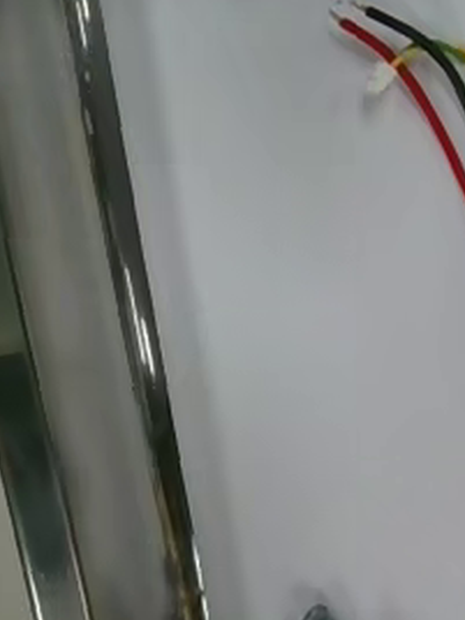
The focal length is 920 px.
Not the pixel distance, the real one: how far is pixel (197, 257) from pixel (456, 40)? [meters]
0.064
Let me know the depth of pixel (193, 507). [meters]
0.195
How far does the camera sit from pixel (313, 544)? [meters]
0.192
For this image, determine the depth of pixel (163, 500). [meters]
0.194
